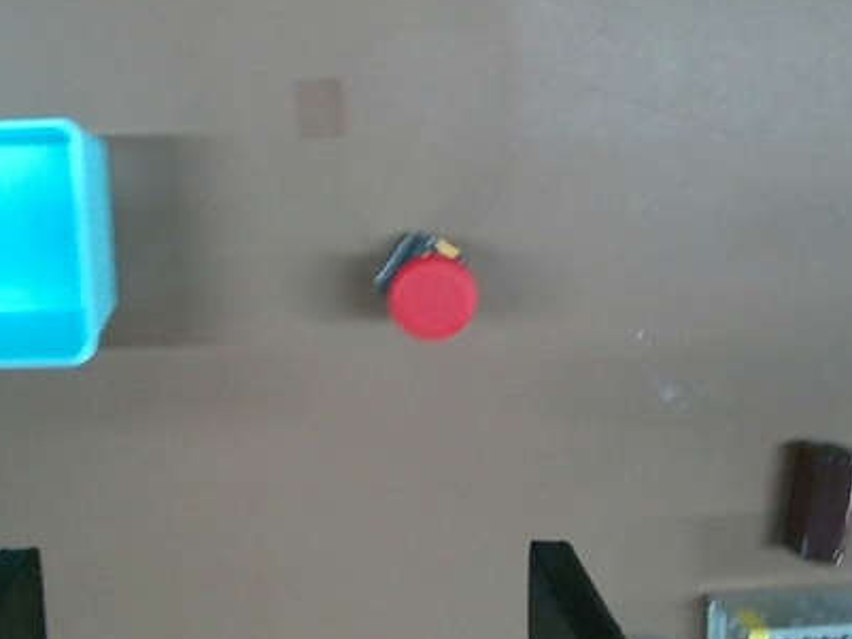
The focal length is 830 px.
Operator: gripper pushed 50 cm where it points... still short of the red button near [432, 291]?
1: Yes
2: No
Robot: 2
Operator: Work out how far left or right the red button near [432, 291] is from the claw.
1: right 4.9 cm
2: left 4.9 cm
Robot: 1
Operator: in my own camera frame should I move up or down so I'm pointing straight at the red button near [432, 291]
1: up
2: down
Robot: 1
